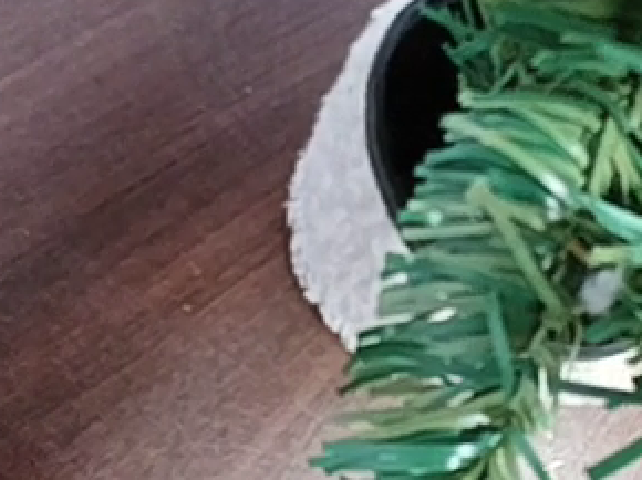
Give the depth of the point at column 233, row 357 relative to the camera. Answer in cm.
19.3 cm
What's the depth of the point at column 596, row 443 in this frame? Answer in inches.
8.8 in
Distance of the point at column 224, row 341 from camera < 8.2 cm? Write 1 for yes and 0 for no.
0
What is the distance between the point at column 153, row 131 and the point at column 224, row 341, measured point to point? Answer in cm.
6.1 cm
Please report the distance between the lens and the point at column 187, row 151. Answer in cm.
20.5 cm
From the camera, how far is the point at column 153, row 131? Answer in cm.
20.3 cm
